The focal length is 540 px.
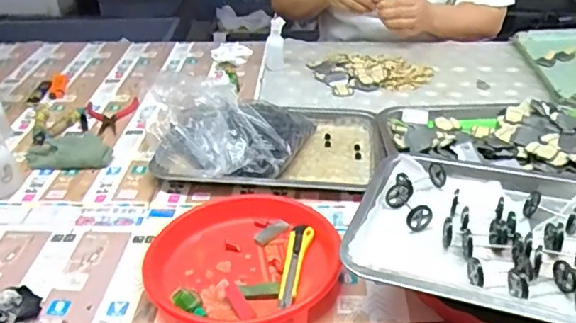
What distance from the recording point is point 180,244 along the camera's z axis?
0.601 m

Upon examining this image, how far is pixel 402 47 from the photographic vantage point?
1.094 metres

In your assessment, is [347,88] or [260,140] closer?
[260,140]

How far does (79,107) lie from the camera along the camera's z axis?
3.076ft

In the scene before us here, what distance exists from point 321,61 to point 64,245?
596 millimetres

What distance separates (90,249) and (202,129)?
198mm

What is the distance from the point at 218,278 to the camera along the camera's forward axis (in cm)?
56.2

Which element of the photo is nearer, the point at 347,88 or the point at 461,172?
the point at 461,172

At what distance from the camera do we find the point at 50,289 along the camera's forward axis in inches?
22.38

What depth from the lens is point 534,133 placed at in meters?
0.733

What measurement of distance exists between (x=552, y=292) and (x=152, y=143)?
0.555m

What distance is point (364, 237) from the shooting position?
0.508 meters

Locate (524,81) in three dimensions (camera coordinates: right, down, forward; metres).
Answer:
(0.412, -0.139, 0.946)

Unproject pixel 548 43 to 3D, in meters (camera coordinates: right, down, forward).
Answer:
(0.508, -0.230, 1.059)

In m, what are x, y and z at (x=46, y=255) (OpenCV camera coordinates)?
(-0.274, 0.107, 0.616)

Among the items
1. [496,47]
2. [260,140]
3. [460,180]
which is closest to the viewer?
[460,180]

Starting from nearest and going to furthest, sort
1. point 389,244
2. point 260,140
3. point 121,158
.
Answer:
point 389,244, point 260,140, point 121,158

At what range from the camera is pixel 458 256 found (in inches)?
19.67

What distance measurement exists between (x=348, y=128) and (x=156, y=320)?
42.2 centimetres

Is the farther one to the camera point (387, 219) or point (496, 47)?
point (496, 47)

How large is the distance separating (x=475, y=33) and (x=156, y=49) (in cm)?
69.5

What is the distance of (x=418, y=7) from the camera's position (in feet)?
3.431

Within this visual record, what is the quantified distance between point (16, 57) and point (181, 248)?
0.785 meters
